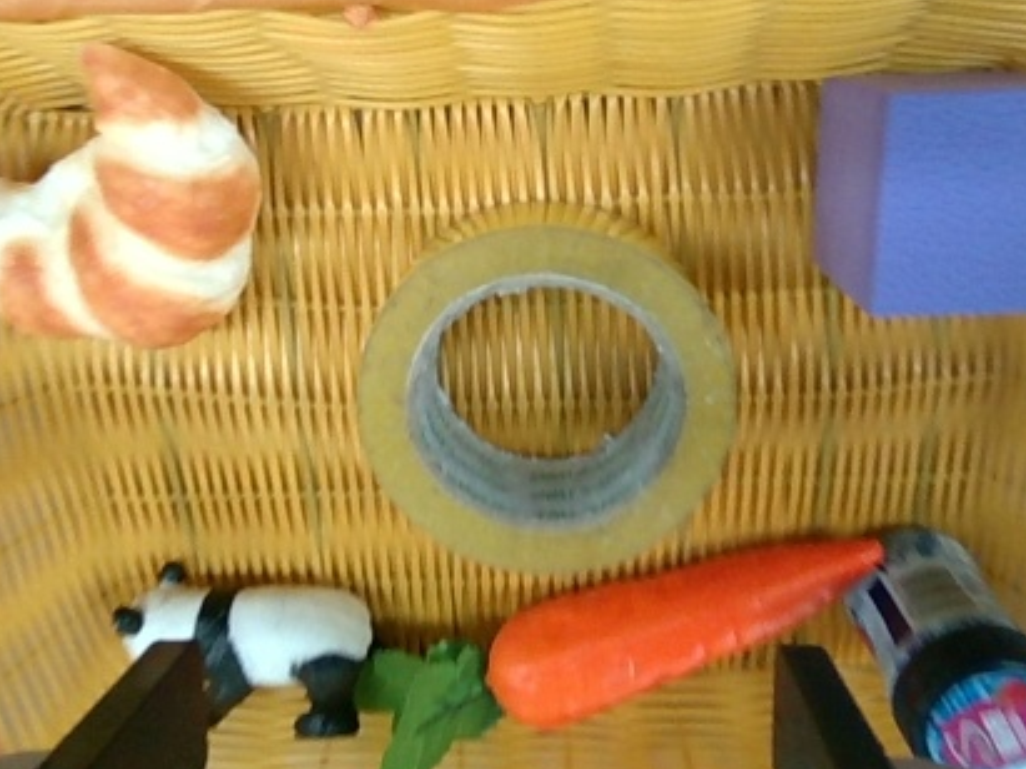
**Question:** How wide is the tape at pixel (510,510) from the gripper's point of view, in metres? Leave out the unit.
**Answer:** 0.111

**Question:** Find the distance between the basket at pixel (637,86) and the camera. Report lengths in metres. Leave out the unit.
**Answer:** 0.304

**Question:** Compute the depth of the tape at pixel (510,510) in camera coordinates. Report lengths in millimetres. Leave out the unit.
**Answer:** 305

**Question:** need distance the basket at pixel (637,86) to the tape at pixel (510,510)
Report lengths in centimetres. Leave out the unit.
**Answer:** 13.9

